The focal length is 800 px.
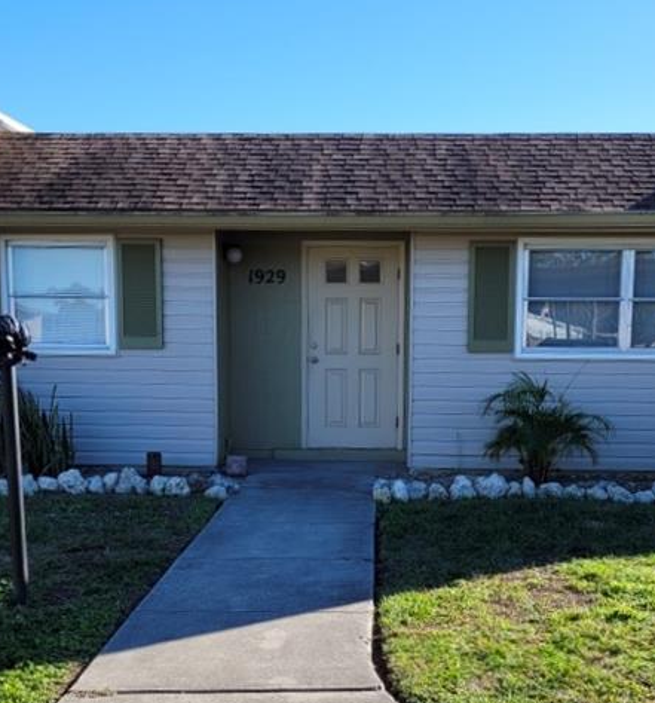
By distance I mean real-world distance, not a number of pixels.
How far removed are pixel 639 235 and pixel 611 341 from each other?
110cm

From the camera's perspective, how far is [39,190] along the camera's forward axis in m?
8.21

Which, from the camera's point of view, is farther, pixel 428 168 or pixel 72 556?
pixel 428 168

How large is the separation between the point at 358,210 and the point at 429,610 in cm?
439

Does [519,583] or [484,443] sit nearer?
[519,583]

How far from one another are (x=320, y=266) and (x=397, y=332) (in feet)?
3.70

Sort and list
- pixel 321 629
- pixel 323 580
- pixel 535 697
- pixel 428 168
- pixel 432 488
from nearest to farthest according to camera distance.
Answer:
1. pixel 535 697
2. pixel 321 629
3. pixel 323 580
4. pixel 432 488
5. pixel 428 168

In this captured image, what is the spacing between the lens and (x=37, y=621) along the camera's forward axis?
430cm

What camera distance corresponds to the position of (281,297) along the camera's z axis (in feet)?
29.1

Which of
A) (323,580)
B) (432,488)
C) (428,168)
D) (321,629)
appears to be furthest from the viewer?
(428,168)

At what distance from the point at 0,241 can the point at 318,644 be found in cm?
591

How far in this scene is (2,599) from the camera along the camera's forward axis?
4.63 meters

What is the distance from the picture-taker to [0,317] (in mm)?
4397

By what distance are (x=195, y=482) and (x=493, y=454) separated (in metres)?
2.97

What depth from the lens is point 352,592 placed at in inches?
190

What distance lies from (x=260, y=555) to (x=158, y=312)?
3.45 meters

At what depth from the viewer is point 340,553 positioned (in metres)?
5.57

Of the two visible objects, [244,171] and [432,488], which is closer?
[432,488]

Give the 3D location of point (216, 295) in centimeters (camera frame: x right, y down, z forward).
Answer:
(-115, -59, 828)

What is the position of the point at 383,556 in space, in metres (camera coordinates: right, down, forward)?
(0.39, 1.39, 5.48)

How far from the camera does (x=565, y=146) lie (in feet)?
29.2

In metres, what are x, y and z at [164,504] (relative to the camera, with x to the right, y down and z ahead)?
(-1.38, 1.29, 6.86)

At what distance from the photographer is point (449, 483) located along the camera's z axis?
7.63m
